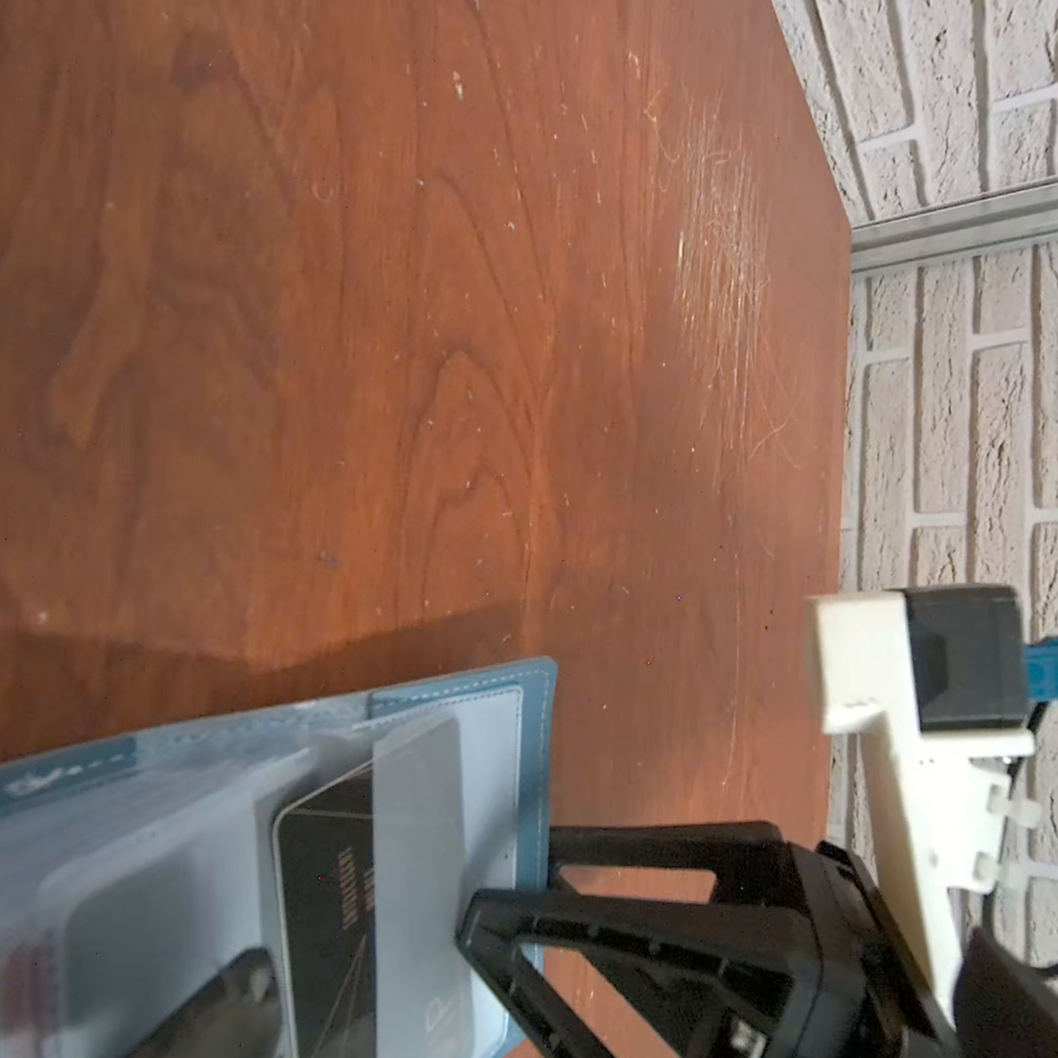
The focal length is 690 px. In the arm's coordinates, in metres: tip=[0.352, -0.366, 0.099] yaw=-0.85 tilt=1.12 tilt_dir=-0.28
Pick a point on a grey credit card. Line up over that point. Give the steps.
Grey credit card: pixel (369, 849)
Where the gripper would land: (314, 895)
Gap right in the picture ≈ 0.014 m
Gap up in the picture ≈ 0.004 m
Picture right, in the arm's axes = (cos(yaw), sin(yaw)) = (cos(-0.85), sin(-0.85)) = (0.660, -0.751)
Picture up, in the arm's axes = (-sin(yaw), cos(yaw)) = (0.751, 0.660)
Move = gap right * picture right + gap up * picture up = 0.014 * (0.660, -0.751) + 0.004 * (0.751, 0.660) = (0.012, -0.008) m
New position = tip + move = (0.352, -0.366) + (0.012, -0.008) = (0.364, -0.374) m
Length of the move = sqrt(0.012^2 + (-0.008)^2) = 0.014 m
Lined up already (within 0.02 m)? 0.014 < 0.02, so yes
